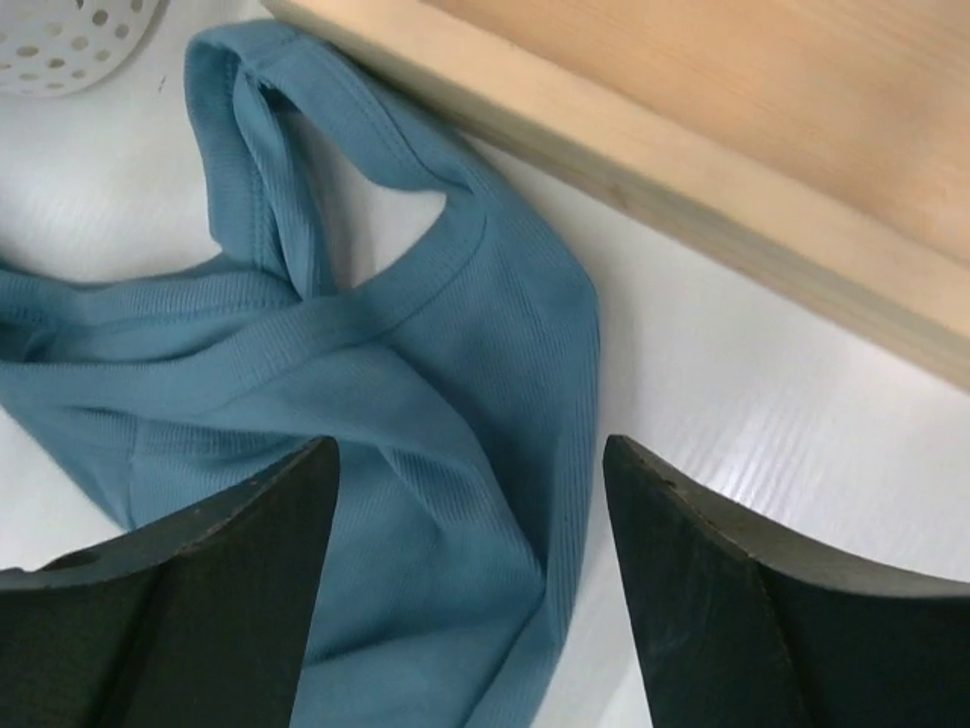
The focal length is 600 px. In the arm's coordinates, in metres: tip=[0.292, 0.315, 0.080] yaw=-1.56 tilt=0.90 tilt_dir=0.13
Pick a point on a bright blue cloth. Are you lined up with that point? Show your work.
Bright blue cloth: at (446, 372)
Where the gripper would land if lowered straight down: (498, 430)
Gap right in the image: about -0.020 m
Gap up in the image: about 0.020 m
Image right, in the arm's axes = (cos(yaw), sin(yaw)) = (cos(-1.56), sin(-1.56)) = (0.011, -1.000)
Image up, in the arm's axes = (-sin(yaw), cos(yaw)) = (1.000, 0.011)
Move = gap right * image right + gap up * image up = -0.020 * (0.011, -1.000) + 0.020 * (1.000, 0.011) = (0.020, 0.020) m
Goal = tip + move = (0.292, 0.315) + (0.020, 0.020) = (0.312, 0.335) m
Distance to move = sqrt(0.020^2 + 0.020^2) = 0.028 m
Lined up (within 0.02 m)? 0.028 >= 0.02, so no
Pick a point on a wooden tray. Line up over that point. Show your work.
Wooden tray: at (785, 135)
Where the gripper would land if lowered straight down: (498, 430)
Gap right in the image: about 0.094 m
Gap up in the image: about 0.098 m
Image right, in the arm's axes = (cos(yaw), sin(yaw)) = (cos(-1.56), sin(-1.56)) = (0.011, -1.000)
Image up, in the arm's axes = (-sin(yaw), cos(yaw)) = (1.000, 0.011)
Move = gap right * image right + gap up * image up = 0.094 * (0.011, -1.000) + 0.098 * (1.000, 0.011) = (0.099, -0.093) m
Goal = tip + move = (0.292, 0.315) + (0.099, -0.093) = (0.391, 0.222) m
Distance to move = sqrt(0.099^2 + (-0.093)^2) = 0.136 m
Lined up before the move (within 0.02 m)? 0.136 >= 0.02, so no
